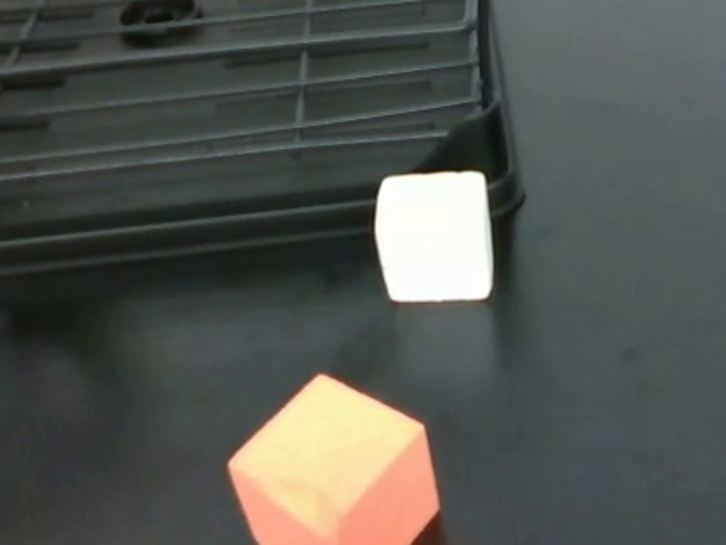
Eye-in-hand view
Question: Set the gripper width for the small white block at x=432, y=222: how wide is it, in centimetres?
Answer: 3.8 centimetres

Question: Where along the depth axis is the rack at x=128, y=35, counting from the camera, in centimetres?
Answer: 51.6 centimetres

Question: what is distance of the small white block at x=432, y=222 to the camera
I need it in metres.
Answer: 0.361 metres

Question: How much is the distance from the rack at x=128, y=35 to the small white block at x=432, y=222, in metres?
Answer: 0.234 metres

